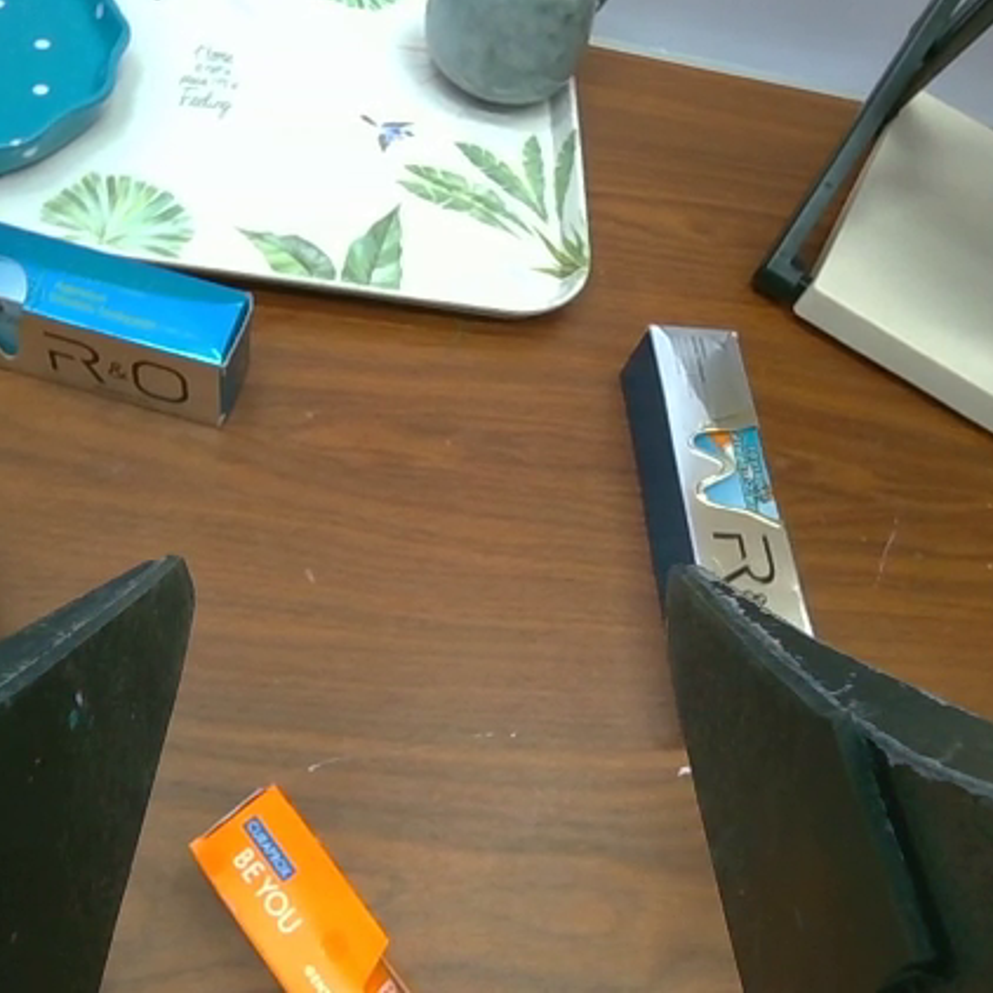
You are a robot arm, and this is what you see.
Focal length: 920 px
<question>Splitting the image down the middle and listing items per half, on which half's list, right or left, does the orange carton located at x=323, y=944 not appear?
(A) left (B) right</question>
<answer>(B) right</answer>
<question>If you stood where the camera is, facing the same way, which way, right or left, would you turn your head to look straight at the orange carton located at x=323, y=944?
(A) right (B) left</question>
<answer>(B) left</answer>
